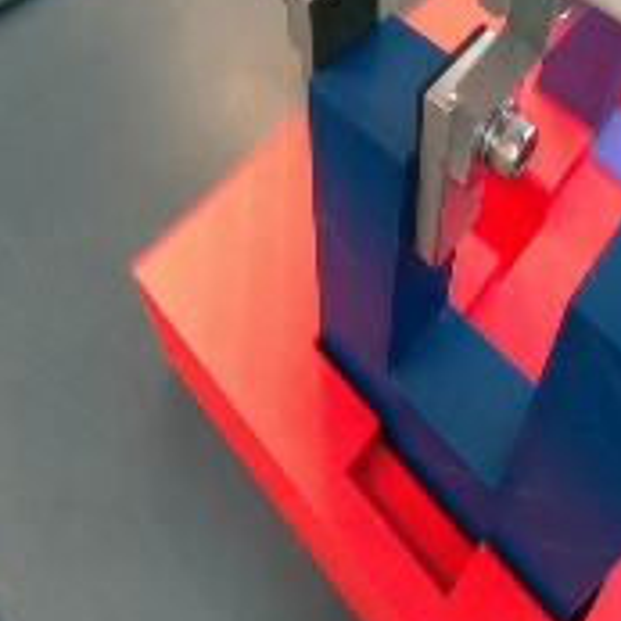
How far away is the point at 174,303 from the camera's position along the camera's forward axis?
0.201 m

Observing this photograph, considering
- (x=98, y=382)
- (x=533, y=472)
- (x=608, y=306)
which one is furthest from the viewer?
(x=98, y=382)

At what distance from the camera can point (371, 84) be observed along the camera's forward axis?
133 mm

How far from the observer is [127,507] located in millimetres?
229

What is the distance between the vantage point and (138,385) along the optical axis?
24.9 cm

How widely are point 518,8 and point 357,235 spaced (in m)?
0.060

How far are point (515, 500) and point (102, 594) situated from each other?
0.507 ft

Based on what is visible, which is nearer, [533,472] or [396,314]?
[533,472]

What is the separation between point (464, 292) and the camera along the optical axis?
0.198 m

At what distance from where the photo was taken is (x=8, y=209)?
0.956 ft

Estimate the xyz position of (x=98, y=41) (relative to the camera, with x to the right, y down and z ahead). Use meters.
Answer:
(-0.125, -0.120, 0.340)

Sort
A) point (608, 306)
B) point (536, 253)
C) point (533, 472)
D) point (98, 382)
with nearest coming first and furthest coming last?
point (608, 306) < point (533, 472) < point (536, 253) < point (98, 382)

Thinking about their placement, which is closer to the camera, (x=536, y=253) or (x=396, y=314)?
(x=396, y=314)

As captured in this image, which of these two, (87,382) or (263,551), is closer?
(263,551)

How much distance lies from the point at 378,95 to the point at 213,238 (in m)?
0.098

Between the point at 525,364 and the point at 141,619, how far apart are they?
156mm

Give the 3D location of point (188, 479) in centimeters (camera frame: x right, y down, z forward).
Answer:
(-4.9, 5.1, 23.2)

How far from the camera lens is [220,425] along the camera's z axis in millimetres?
232

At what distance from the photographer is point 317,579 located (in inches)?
8.40

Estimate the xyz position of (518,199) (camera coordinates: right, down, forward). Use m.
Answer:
(0.088, -0.035, 0.229)

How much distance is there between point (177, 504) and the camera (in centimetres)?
22.8

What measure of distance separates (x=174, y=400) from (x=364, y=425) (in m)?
0.100
